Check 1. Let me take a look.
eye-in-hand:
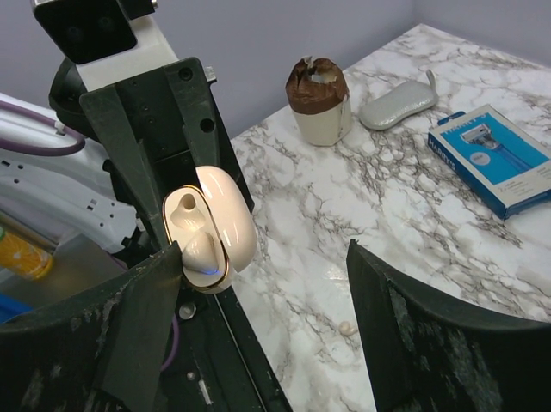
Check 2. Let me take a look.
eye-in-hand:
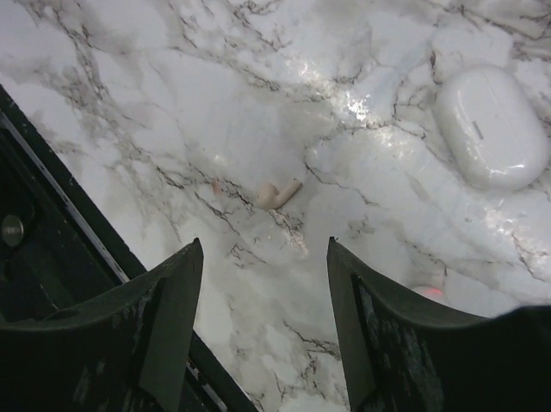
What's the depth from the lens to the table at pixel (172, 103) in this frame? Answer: 25.9 cm.
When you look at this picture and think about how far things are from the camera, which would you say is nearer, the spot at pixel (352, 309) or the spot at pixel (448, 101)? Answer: The spot at pixel (352, 309).
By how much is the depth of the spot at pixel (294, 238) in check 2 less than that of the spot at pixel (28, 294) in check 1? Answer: 47.0 cm.
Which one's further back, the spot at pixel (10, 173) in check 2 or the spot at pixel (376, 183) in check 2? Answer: The spot at pixel (10, 173) in check 2.
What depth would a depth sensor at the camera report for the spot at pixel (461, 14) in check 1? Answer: 73.8 cm.
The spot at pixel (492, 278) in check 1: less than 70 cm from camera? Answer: Yes.
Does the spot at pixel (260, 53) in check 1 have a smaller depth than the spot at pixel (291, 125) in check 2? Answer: No.
